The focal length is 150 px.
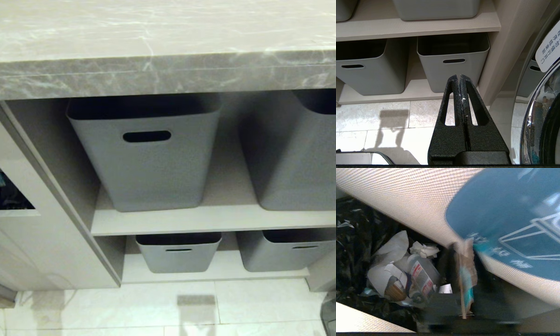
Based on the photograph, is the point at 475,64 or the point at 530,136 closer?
the point at 530,136

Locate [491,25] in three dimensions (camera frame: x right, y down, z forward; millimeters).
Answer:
(123, -165, 431)

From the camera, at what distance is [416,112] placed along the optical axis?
31.03 inches

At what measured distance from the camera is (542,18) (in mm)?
253

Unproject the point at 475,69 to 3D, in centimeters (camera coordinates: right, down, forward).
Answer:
(11.2, -6.1, 61.2)

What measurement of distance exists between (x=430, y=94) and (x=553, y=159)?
1.951ft

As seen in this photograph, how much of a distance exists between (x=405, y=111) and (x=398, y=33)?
466mm

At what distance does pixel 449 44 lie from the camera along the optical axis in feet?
2.86

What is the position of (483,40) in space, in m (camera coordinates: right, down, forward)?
(0.141, -0.176, 0.608)

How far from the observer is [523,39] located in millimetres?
392

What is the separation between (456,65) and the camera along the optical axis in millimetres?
582

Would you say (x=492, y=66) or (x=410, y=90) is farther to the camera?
(x=410, y=90)

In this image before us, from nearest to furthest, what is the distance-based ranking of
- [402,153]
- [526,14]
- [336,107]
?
[526,14] < [402,153] < [336,107]

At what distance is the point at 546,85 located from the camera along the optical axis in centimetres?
24.2

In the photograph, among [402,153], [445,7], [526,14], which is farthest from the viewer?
[402,153]

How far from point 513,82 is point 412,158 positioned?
1.852 feet

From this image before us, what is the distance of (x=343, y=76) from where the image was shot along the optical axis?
62.2 centimetres

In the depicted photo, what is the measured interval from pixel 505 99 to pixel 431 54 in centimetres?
52.3

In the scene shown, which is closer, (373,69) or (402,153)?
(373,69)

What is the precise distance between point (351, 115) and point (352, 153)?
40.1cm

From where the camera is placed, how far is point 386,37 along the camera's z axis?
0.44 m

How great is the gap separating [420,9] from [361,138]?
0.67 m

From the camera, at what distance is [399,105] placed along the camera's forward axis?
2.643ft
